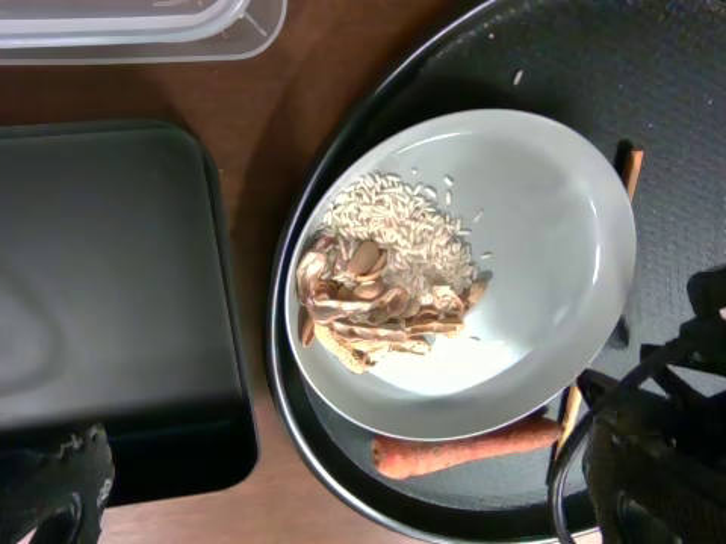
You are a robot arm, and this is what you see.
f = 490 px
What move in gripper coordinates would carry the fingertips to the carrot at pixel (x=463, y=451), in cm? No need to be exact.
The gripper should go 7cm right, 16cm down and 15cm forward.
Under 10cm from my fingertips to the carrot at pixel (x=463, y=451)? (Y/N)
N
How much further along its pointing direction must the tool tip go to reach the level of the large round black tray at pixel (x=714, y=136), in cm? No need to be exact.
About 19cm along the axis.
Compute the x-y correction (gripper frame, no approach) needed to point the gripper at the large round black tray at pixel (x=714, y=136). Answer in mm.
The gripper should go 192mm right and 23mm up.
